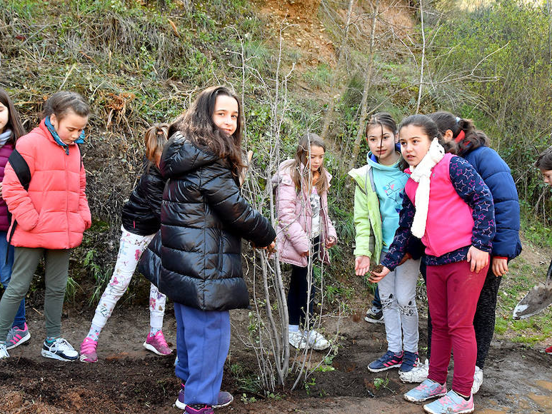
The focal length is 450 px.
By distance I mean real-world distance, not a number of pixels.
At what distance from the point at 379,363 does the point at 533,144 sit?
266 inches

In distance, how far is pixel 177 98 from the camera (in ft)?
18.8

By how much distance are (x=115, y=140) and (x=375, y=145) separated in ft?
10.1

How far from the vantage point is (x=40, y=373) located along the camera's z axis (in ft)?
9.84

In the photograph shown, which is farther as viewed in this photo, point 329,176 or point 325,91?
point 325,91

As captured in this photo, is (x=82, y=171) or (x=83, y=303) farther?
(x=83, y=303)

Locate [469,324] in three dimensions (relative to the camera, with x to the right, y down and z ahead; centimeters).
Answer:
(126, 76, 293)

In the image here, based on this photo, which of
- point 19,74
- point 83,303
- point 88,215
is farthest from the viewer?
point 19,74

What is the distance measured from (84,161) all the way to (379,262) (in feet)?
10.9

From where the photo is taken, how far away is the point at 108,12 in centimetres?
637

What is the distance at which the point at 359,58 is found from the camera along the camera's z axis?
7.71 meters

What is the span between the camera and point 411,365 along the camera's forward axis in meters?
3.49

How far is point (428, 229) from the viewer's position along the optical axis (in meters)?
2.99

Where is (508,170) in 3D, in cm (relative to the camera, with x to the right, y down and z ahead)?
(164, -25, 321)

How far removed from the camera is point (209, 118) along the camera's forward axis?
2.51 meters

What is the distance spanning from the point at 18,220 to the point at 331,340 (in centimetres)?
269

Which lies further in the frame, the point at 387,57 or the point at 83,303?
the point at 387,57

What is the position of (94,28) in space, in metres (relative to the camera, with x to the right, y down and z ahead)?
(-2.56, -2.52, 6.29)

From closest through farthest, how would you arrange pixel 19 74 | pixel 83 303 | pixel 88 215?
pixel 88 215
pixel 83 303
pixel 19 74

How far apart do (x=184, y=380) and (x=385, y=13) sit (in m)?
9.61

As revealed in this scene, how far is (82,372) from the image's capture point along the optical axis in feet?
10.3

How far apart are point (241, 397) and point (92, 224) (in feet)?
8.60

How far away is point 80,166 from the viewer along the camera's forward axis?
3.54m
